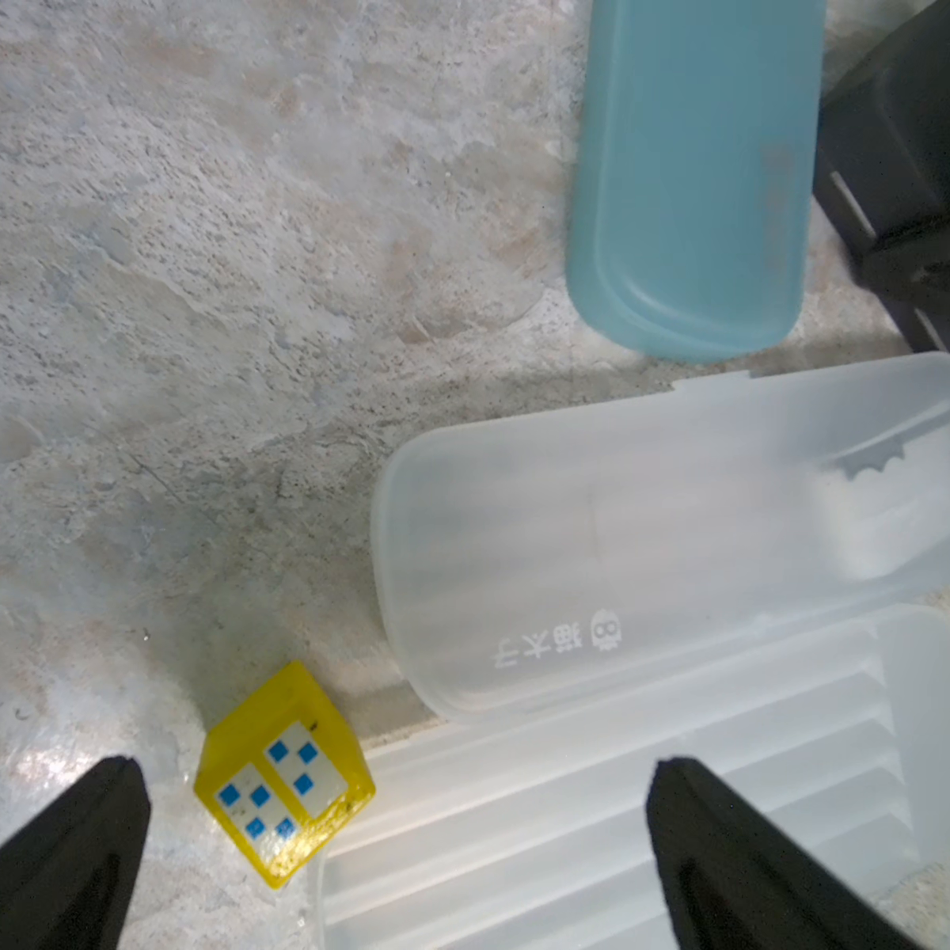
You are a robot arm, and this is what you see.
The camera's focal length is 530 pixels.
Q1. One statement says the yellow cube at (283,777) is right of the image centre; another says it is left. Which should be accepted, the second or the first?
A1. the second

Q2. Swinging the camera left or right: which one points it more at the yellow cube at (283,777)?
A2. left

